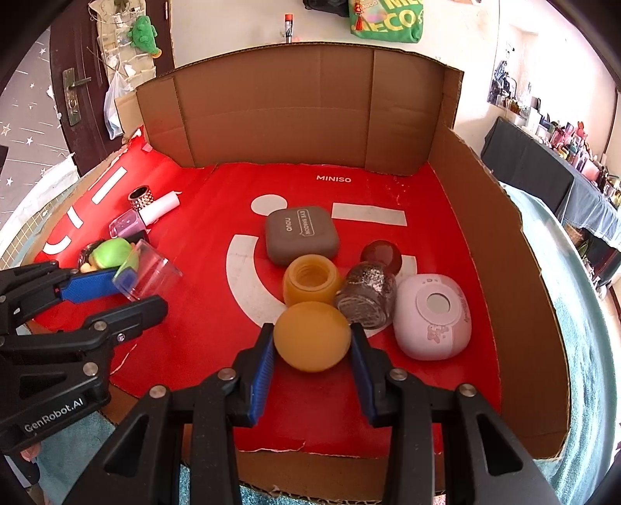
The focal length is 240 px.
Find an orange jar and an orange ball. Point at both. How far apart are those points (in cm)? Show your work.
Orange jar: pixel (311, 277), depth ≈ 13.5 cm
Orange ball: pixel (311, 332), depth ≈ 10.9 cm
Gap in the image plane ≈ 2.5 cm
Depth gap = 13.5 - 10.9 = 2.6 cm
Total distance = sqrt(gap in the image plane^2 + depth gap^2) = sqrt(2.5^2 + 2.6^2) = 3.6 cm
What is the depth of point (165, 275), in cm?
13.0
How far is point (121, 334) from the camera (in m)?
0.09
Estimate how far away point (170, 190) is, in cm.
23.1
